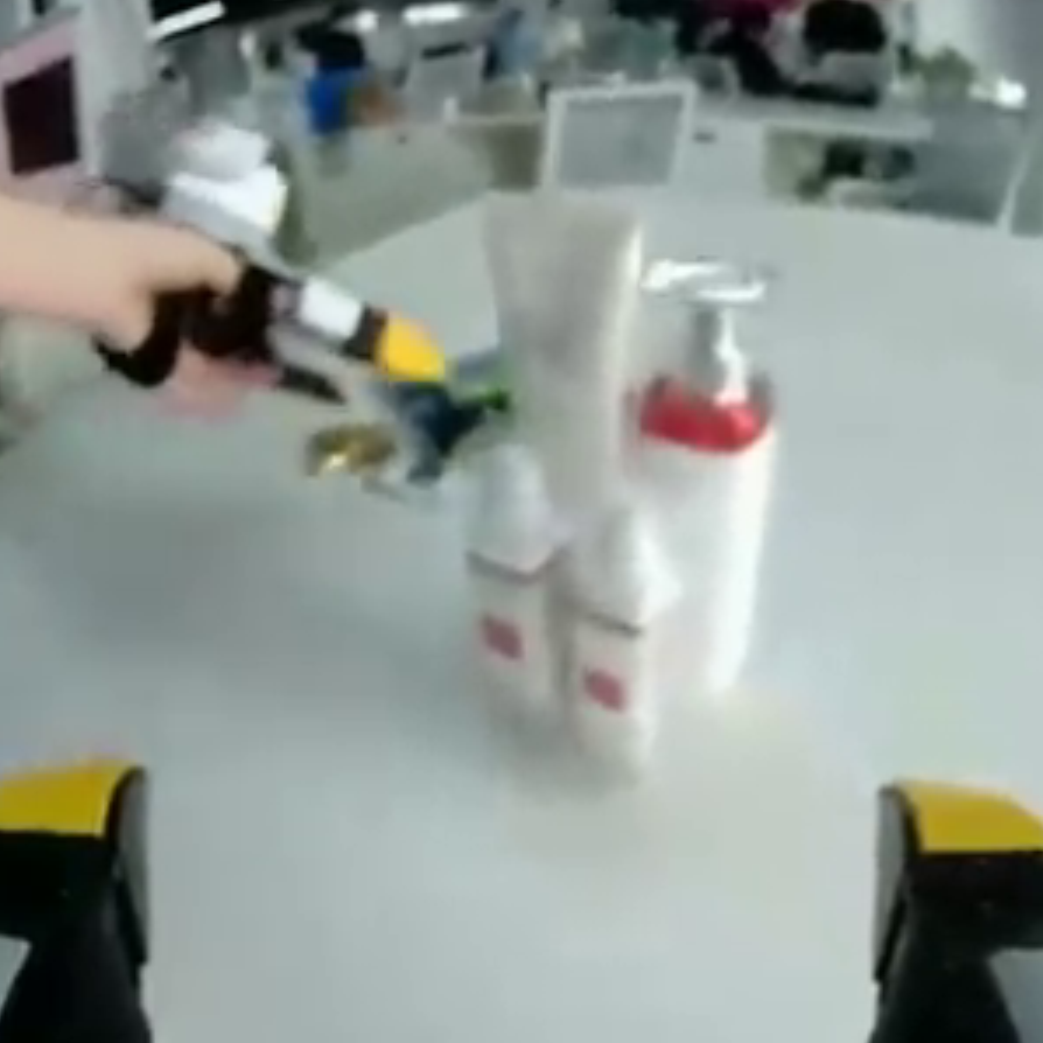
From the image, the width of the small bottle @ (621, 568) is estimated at 27 mm.
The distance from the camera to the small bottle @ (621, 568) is 200 mm.
